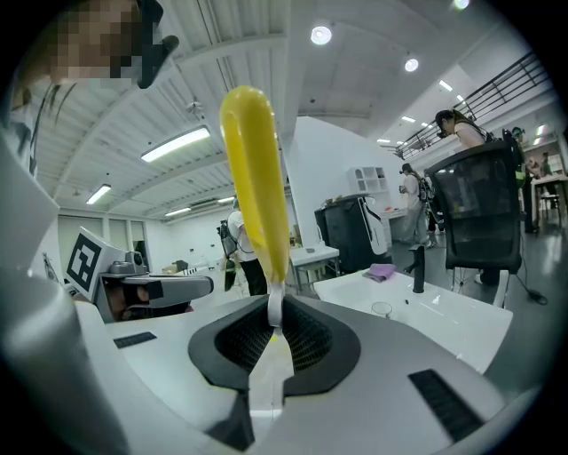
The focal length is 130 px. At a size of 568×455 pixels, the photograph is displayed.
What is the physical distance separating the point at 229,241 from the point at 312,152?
259.4 centimetres

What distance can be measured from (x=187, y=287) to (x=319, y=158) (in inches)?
127.18

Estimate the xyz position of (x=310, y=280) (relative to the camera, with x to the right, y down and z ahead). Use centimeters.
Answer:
(44.8, 83.2, 201.1)

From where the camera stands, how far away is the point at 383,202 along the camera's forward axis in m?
2.714

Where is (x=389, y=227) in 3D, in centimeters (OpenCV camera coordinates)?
(223.5, -1.3, 235.7)

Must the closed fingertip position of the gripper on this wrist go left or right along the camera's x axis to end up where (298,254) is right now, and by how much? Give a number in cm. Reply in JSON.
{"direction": "right", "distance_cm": 21.7}

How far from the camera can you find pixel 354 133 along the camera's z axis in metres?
2.915

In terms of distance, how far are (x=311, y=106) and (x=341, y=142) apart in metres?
3.234

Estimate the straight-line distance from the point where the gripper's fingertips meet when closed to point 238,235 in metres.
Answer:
1.445

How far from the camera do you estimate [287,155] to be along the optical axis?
6.775 feet

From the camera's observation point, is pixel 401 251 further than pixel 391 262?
Yes

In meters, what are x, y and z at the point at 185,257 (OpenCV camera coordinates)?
(-3.444, 1.055, 4.126)

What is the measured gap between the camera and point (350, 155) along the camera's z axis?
111.11 inches

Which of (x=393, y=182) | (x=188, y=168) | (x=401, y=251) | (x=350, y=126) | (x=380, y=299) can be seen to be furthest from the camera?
(x=350, y=126)

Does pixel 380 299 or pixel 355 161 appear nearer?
pixel 380 299

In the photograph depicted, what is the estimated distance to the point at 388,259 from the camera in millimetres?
1473

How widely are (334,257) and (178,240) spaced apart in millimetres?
5099

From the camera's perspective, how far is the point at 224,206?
429.4 cm

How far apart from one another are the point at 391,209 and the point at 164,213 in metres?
6.901

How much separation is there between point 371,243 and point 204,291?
70.87 inches

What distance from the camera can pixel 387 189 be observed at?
106.07 inches

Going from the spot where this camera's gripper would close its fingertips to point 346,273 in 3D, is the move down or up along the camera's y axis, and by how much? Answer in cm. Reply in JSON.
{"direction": "down", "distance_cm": 53.1}

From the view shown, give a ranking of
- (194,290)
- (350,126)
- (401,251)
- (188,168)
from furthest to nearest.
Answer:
(350,126), (188,168), (401,251), (194,290)

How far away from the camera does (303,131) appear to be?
9.159 feet

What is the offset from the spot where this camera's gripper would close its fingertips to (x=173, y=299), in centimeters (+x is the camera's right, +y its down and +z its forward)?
(-11.1, 2.5, 0.6)

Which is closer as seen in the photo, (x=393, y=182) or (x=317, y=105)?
(x=393, y=182)

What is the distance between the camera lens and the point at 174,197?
3.694m
